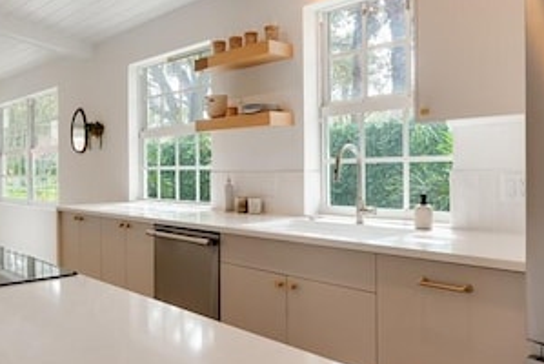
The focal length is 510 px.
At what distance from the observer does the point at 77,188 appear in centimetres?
525

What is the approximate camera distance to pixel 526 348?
1561 mm

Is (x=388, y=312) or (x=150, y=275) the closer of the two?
(x=388, y=312)

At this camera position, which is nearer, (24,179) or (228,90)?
(228,90)

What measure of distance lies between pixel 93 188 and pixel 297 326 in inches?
134

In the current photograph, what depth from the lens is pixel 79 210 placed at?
374cm

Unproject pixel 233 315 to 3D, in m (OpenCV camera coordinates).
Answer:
(-0.19, 0.64, 2.48)

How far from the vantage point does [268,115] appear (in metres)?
2.98

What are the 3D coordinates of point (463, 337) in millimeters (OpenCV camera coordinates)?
(606, 495, 1694)

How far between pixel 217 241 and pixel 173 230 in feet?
1.25

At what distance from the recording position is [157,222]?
2.92 meters

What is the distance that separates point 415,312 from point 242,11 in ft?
7.74

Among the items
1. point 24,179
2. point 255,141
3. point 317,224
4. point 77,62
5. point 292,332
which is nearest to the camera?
point 292,332

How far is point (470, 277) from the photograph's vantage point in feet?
5.49

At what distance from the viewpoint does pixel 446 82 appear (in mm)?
1994

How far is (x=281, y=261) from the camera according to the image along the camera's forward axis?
7.43 feet

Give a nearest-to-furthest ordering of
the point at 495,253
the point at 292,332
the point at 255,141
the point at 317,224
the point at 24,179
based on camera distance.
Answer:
the point at 495,253
the point at 292,332
the point at 317,224
the point at 255,141
the point at 24,179

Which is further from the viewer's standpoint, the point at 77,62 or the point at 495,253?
the point at 77,62

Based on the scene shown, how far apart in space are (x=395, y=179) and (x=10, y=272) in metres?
1.98

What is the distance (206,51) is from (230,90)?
55cm

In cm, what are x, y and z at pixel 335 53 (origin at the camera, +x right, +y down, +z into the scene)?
(37, -76, 302)

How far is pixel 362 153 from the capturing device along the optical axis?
288cm

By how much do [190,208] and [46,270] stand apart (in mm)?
2471
